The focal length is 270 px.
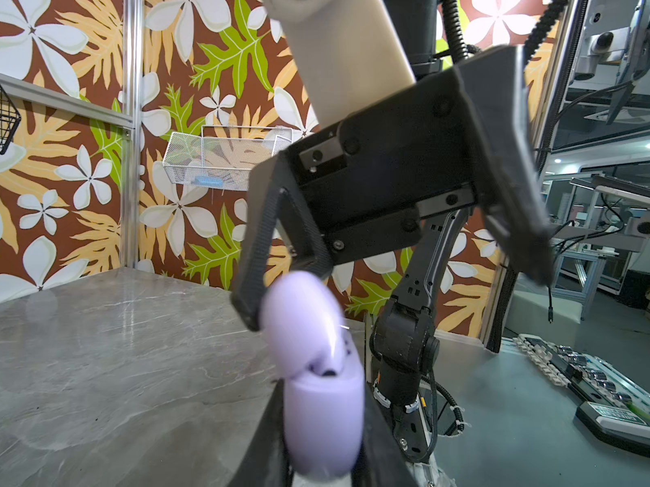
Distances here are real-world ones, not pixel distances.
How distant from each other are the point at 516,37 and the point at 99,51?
3.138 ft

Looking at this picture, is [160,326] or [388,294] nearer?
[160,326]

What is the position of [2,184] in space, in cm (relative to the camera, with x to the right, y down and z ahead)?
(-63.0, -10.9, 51.8)

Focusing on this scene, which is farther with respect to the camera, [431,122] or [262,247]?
[431,122]

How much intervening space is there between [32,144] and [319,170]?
75.3 cm

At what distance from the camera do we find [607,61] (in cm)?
54.3

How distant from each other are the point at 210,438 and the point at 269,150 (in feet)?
1.925

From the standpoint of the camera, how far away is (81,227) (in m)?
0.683

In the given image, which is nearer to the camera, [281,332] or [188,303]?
[281,332]

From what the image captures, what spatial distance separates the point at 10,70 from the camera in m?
0.502

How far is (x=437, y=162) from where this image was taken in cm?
12.7

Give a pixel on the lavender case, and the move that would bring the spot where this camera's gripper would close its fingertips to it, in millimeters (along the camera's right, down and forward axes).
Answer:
[323, 431], offset (2, -10, -34)

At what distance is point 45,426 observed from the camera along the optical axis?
309 millimetres

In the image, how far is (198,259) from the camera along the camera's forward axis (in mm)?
814

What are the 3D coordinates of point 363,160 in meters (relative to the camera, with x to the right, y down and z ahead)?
(0.019, -0.038, 0.134)

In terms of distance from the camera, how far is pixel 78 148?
2.120 ft

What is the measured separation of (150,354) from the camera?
453 mm

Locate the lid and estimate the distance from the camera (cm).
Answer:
(297,321), 7.1 cm

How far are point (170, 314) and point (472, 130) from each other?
64.0 cm
